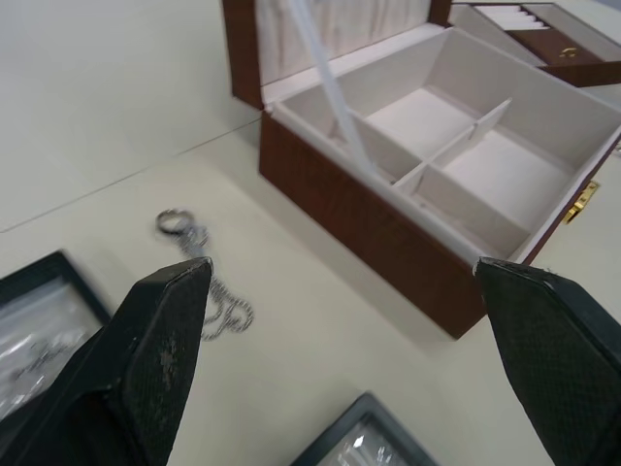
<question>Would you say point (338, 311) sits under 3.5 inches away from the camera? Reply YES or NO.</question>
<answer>NO</answer>
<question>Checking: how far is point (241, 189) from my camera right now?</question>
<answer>Approx. 10.5 inches</answer>
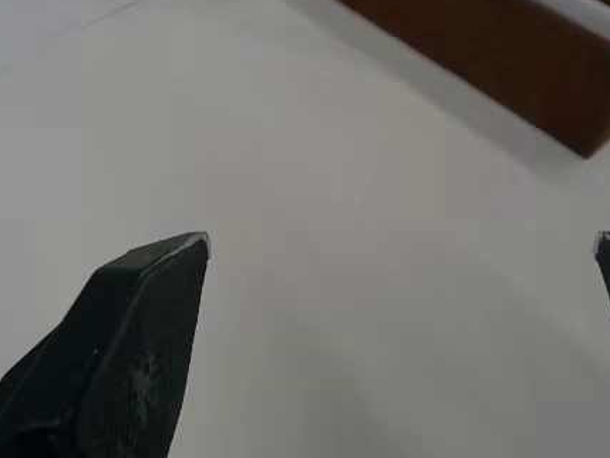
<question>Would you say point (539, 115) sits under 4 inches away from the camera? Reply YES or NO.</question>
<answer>NO</answer>
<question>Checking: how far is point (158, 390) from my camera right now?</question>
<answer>Approx. 3.1 inches</answer>
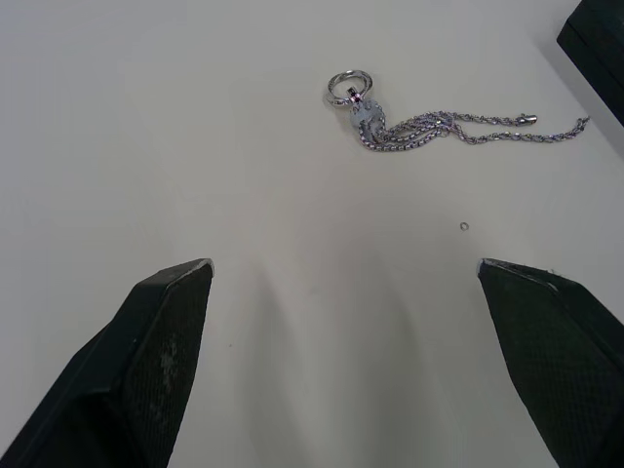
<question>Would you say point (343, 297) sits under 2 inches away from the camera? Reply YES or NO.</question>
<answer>NO</answer>
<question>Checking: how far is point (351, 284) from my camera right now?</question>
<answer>Approx. 5.5 inches</answer>
